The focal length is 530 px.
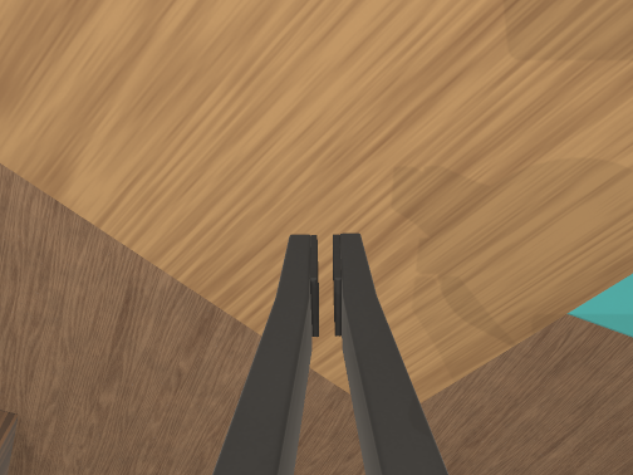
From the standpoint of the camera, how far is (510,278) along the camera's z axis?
0.240m

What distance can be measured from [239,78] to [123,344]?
3.862ft

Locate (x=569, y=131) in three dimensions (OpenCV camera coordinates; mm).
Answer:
(95, -40, 201)

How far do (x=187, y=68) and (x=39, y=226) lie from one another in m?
1.009

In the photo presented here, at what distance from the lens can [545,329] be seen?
4.017ft

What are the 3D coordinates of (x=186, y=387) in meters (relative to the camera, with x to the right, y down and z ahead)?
(-0.324, 0.374, 1.328)

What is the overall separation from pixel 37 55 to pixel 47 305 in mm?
1130

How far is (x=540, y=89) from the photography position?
19.2cm

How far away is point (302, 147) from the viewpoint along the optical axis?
204mm

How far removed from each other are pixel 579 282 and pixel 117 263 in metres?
1.021

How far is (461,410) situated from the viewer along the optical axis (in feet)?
4.538

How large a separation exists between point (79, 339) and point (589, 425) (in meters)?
1.317

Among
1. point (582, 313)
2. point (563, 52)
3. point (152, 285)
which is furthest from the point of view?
point (152, 285)

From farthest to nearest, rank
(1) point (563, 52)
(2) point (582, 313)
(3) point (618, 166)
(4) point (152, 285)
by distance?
(4) point (152, 285) > (2) point (582, 313) > (3) point (618, 166) > (1) point (563, 52)

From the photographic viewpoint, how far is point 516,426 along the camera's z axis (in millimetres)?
1422

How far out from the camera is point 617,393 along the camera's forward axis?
1351 mm

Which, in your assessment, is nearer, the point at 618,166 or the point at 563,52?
the point at 563,52

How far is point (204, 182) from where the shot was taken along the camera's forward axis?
0.696 ft

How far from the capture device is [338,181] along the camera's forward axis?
0.212 metres

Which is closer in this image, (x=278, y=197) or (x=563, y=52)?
(x=563, y=52)

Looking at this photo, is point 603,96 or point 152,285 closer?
point 603,96

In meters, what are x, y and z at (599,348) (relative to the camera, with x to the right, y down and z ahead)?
(0.670, 0.263, 1.260)

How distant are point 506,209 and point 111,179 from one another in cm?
16.0
